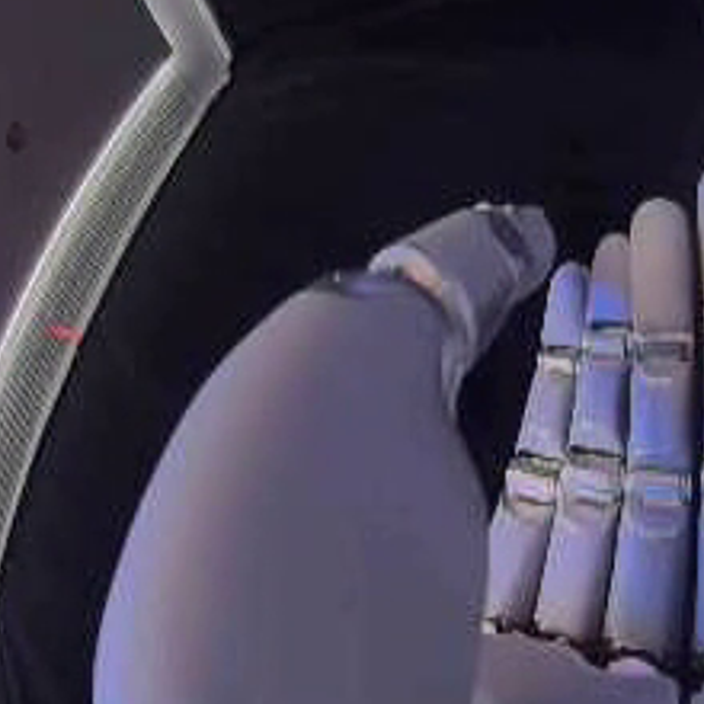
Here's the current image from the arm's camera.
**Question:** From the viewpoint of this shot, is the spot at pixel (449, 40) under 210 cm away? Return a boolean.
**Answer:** true

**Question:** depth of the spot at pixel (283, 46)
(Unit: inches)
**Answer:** Roughly 60.2 in.

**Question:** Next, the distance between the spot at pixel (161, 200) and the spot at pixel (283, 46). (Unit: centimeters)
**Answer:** The distance is about 64.3 cm.

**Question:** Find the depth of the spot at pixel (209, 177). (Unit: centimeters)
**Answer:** Close to 130.1 cm.

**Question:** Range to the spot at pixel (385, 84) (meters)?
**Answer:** 1.056 m from the camera.

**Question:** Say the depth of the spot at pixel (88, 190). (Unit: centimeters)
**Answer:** I'd say 132.0 cm.

